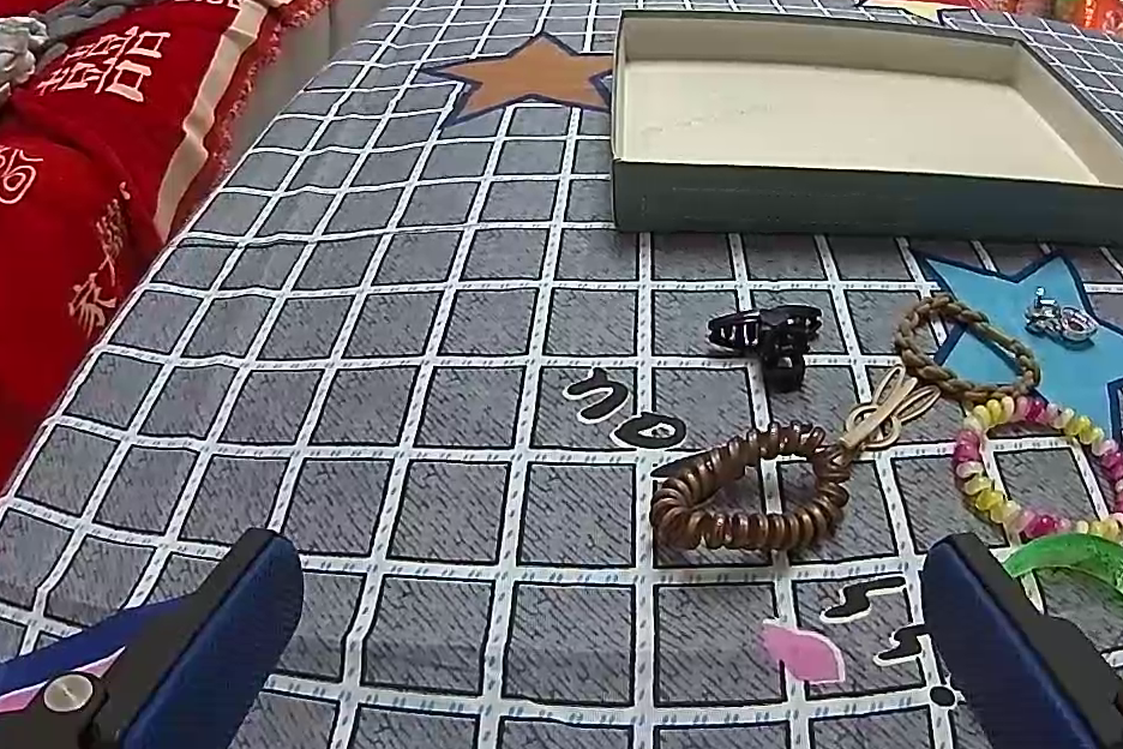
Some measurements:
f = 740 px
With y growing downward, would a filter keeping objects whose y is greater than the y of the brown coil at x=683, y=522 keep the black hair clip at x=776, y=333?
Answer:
No
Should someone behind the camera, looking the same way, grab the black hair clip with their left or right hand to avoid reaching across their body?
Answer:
Right
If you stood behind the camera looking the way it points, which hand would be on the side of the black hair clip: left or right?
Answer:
Right
